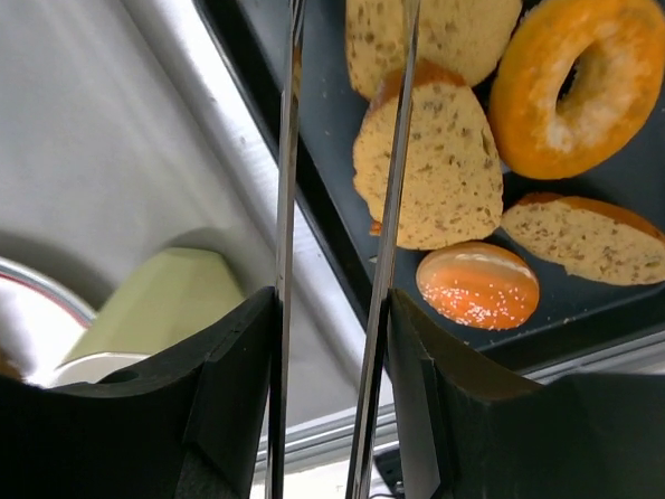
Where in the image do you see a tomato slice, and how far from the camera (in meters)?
This photo doesn't show any tomato slice.
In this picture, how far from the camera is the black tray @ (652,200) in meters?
Looks like 0.278 metres.
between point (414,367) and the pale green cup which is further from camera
It would be the pale green cup.
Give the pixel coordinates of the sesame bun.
(478,284)
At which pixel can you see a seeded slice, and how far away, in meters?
(445,167), 0.227 metres
